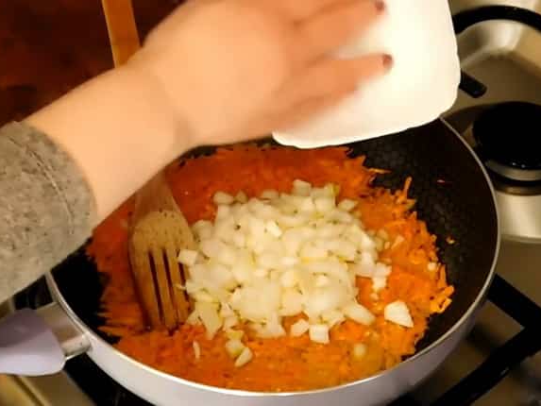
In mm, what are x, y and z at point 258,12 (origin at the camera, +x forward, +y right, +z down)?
(514, -7, -108)

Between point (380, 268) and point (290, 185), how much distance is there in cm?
12

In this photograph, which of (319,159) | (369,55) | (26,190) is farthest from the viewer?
(319,159)

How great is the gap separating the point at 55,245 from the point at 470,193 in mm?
406

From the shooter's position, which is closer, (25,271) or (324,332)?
(25,271)

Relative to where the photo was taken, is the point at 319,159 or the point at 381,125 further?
the point at 319,159

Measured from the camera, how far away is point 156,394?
58 centimetres

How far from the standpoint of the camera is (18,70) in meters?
0.99

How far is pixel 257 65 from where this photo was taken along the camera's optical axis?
511 mm

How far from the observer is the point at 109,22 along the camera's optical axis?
654mm

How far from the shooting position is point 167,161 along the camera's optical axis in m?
0.50

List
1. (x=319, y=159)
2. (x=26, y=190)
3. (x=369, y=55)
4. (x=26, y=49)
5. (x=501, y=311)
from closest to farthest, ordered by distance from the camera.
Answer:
(x=26, y=190), (x=369, y=55), (x=501, y=311), (x=319, y=159), (x=26, y=49)

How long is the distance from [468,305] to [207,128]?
0.92ft

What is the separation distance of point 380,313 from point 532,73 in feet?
1.04

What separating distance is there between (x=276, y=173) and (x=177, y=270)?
158 millimetres

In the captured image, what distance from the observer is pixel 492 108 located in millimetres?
816

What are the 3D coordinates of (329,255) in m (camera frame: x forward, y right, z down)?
(0.75, 0.05, 0.04)

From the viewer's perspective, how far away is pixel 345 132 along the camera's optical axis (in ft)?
1.89

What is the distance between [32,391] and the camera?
64 centimetres

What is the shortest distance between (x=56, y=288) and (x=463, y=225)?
344 mm

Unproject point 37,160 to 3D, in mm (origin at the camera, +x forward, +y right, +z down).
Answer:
(452, -117, -22)

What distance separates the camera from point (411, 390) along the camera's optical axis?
63 centimetres
